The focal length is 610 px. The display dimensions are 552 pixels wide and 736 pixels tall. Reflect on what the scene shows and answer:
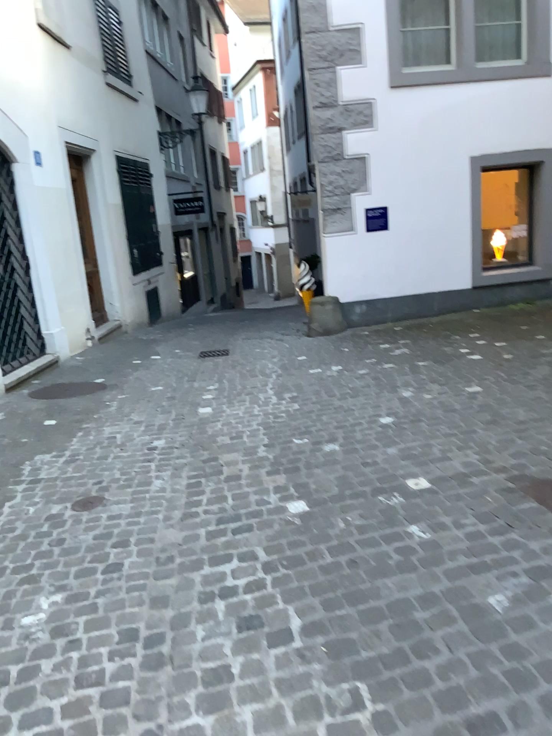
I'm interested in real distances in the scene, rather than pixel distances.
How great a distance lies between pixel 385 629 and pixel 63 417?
11.5ft

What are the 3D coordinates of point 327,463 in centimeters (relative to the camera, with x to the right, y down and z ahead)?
(29, 56, 336)

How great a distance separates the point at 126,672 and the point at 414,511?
1340 millimetres

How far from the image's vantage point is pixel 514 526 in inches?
95.7

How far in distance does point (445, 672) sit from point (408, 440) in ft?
6.11

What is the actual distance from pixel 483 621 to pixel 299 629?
580 mm

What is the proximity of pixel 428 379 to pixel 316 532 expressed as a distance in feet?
7.82

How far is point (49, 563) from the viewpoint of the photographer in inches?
103

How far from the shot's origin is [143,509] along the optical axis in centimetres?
307

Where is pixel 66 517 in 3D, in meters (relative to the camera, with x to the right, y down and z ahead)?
(-1.03, 0.78, 3.03)

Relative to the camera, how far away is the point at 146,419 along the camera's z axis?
15.0 feet

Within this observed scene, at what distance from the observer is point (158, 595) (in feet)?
7.60

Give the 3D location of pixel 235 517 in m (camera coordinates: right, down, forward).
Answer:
(-0.18, 0.74, 2.87)

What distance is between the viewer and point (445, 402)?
13.4ft

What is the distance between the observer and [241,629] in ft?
6.73

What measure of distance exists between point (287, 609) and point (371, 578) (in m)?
0.33

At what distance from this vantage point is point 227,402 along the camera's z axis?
4.84m

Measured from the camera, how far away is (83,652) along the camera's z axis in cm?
202
